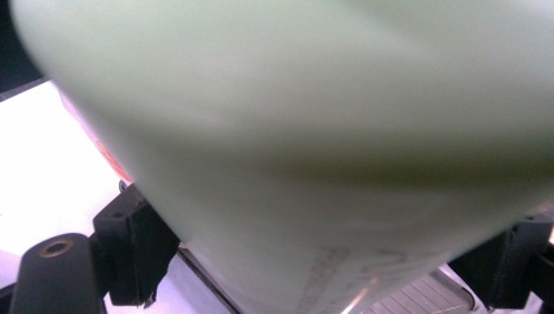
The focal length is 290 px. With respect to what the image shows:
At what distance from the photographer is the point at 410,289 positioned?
0.243m

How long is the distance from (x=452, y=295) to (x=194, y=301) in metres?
0.218

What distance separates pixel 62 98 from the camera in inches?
13.57

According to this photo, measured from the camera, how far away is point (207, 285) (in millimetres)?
236

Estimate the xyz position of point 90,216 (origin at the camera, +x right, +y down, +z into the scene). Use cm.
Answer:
(-17.5, 5.7, 26.6)

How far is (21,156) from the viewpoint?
30.0cm

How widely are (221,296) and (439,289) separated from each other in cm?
18.6

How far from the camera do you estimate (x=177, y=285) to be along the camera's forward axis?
9.28 inches

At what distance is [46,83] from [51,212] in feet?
0.646

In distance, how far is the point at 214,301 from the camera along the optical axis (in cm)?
23.0

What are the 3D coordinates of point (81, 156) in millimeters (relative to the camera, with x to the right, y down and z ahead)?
(-210, 0, 304)

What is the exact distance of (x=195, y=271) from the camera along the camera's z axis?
0.793 feet

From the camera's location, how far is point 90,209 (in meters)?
0.270

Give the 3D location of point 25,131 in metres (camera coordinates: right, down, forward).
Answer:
(-0.284, -0.028, 0.319)

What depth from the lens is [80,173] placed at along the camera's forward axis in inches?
11.50
